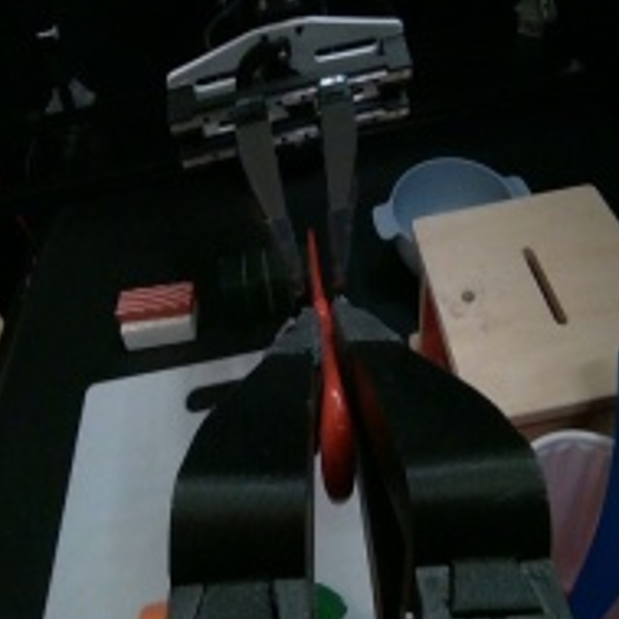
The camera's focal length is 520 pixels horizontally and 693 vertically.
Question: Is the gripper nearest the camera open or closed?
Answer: The gripper is nearly closed, with its fingers close together around a red object.

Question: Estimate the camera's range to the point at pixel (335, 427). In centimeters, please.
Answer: 10.3 cm.

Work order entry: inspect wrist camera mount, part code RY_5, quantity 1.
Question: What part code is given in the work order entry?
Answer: RY_5

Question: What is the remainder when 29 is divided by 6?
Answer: The remainder is 5.

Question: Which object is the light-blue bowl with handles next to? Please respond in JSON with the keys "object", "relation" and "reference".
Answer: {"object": "light-blue bowl with handles", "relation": "next to", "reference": "wooden box with a slot in its top"}

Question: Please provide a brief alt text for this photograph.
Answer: Robot grippers above a dark, cluttered tabletop

